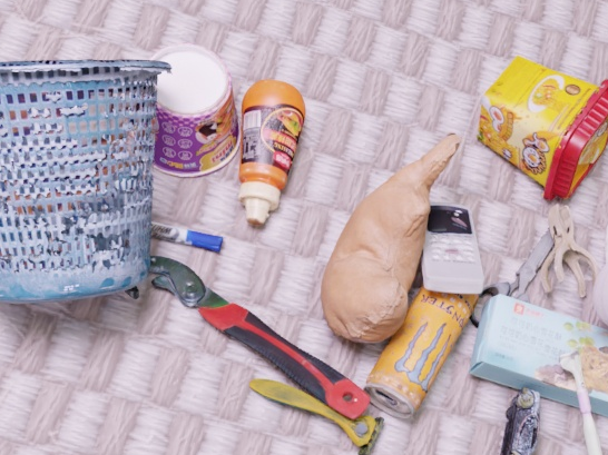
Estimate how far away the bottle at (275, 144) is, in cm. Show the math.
Edges: (273, 79), (262, 225)
Real span: about 14.9 cm
Apparent span = sqrt((273 - 262)^2 + (225 - 79)^2) = 146 px
Focal length: about 1020 px
Distance from the camera = focal length * real span / apparent span = 1020 * 14.9 / 146 = 104.1 cm
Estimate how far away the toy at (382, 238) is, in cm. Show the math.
Edges: (448, 135), (383, 340)
Real span: about 21.0 cm
Apparent span = sqrt((448 - 383)^2 + (340 - 135)^2) = 215 px
Distance from the camera = focal length * real span / apparent span = 1020 * 21.0 / 215 = 99.6 cm
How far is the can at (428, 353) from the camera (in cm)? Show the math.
Edges: (448, 293), (382, 409)
Real span: about 13.1 cm
Apparent span = sqrt((448 - 382)^2 + (409 - 293)^2) = 133 px
Distance from the camera = focal length * real span / apparent span = 1020 * 13.1 / 133 = 100.5 cm
